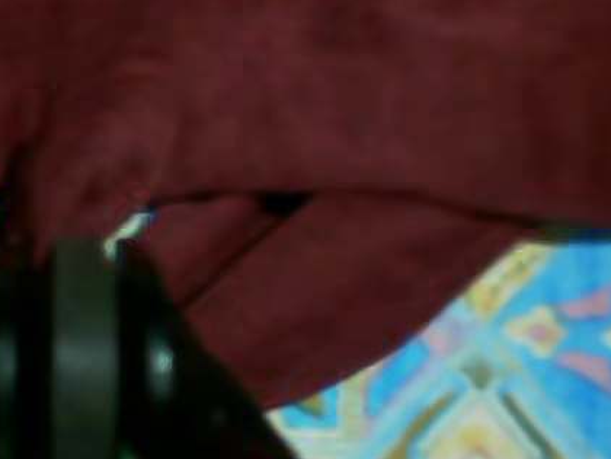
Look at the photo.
**Question:** How far is the point at <72, 254> from me, looking through this camera in m?
**Answer:** ~0.100 m

**Question:** What's the length of the vector from the point at <479, 440> to the point at <72, 254> in m?
**Answer:** ~0.136 m

**Question:** Of the two, the point at <479, 440> and the point at <108, 61>, which is closest to the camera?
**Answer:** The point at <108, 61>

**Question:** In this image, which is closer: the point at <581, 338> or the point at <205, 21>?
**Answer:** The point at <205, 21>

